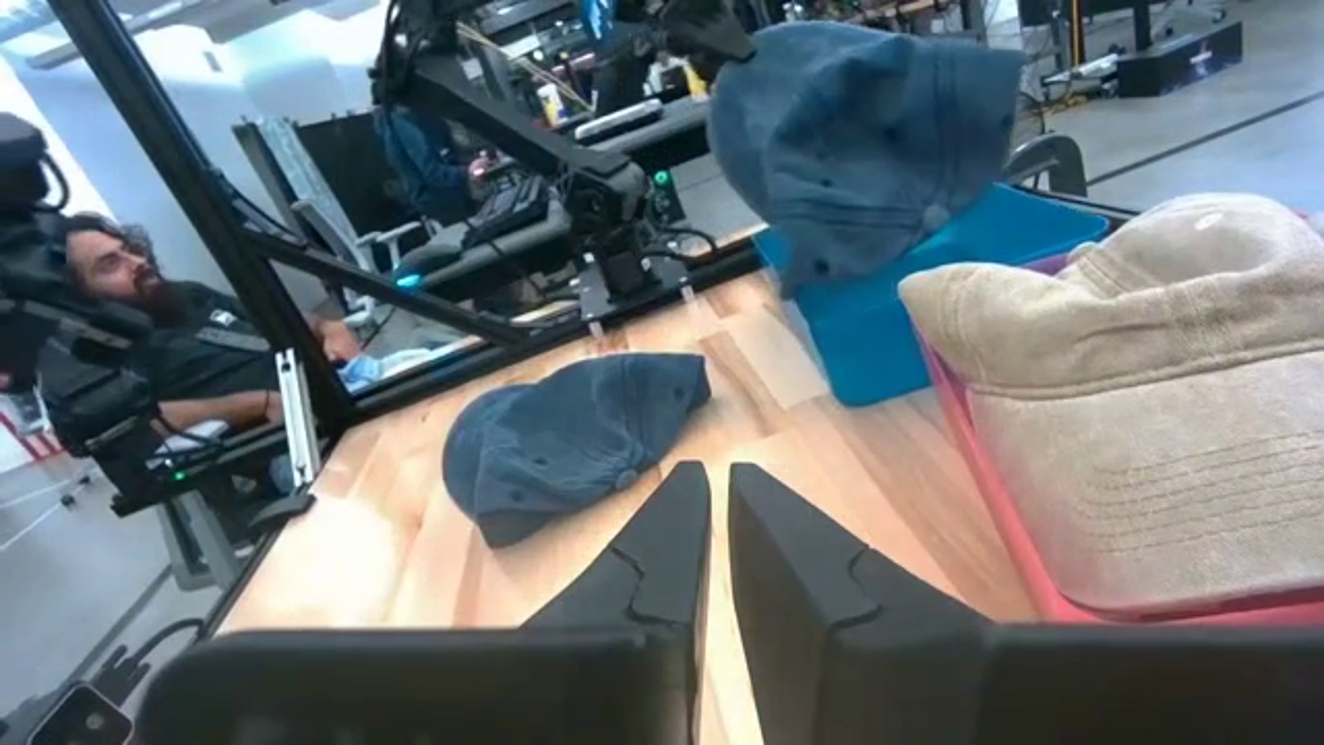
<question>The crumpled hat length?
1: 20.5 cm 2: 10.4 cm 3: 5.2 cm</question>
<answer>1</answer>
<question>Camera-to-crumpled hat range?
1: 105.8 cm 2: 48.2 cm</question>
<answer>2</answer>
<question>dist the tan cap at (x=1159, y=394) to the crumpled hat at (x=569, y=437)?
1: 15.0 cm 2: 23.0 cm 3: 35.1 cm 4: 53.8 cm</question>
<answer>3</answer>
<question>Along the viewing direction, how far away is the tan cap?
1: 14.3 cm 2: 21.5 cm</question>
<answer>2</answer>
